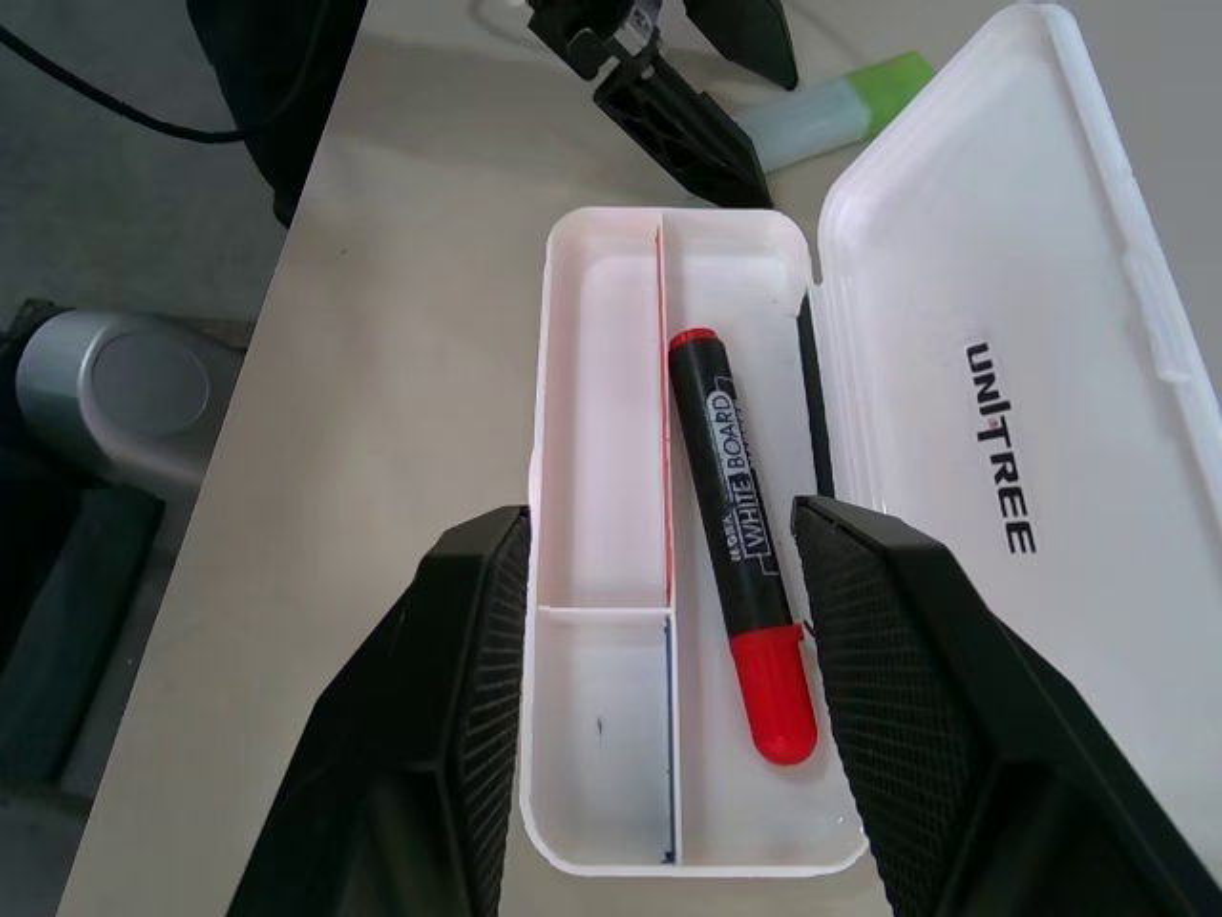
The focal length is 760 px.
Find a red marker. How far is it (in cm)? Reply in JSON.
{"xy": [766, 639], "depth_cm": 19.5}
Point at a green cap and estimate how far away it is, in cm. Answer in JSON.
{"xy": [888, 85], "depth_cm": 29.0}
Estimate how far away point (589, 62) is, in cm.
23.5
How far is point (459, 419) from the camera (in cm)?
23.8
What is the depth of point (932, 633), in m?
0.067
